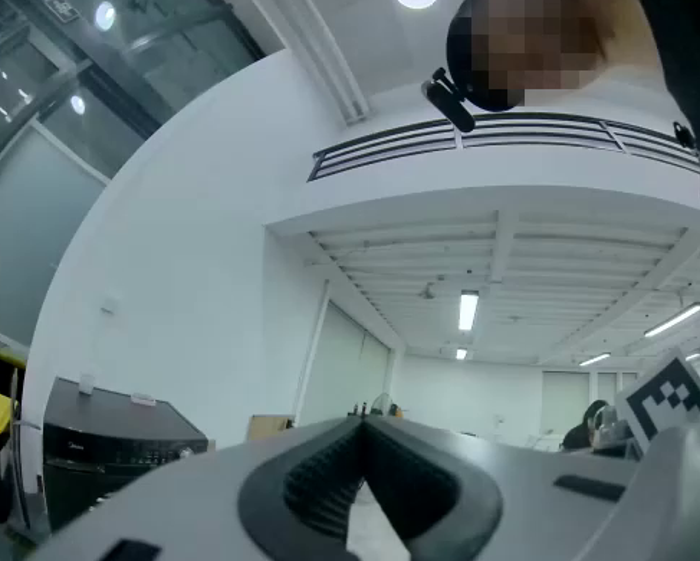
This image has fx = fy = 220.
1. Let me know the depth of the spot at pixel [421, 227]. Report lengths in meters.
1.89 metres
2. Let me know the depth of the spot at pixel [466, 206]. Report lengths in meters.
1.27 metres
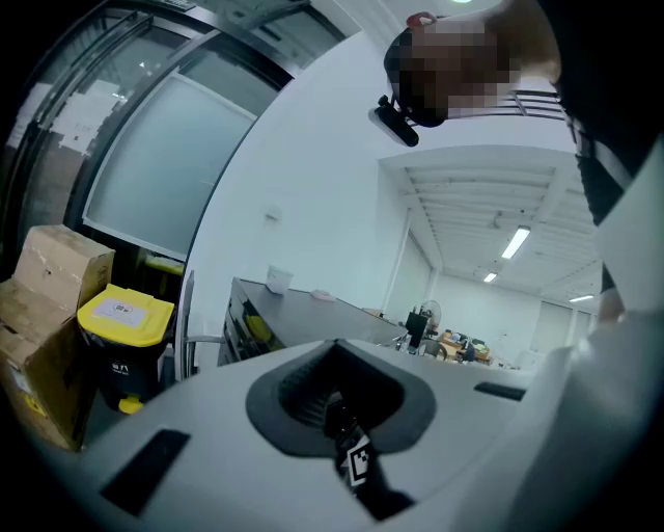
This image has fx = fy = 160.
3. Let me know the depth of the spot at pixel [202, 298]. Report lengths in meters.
0.72 metres
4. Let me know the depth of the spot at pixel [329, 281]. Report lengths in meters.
1.37 metres
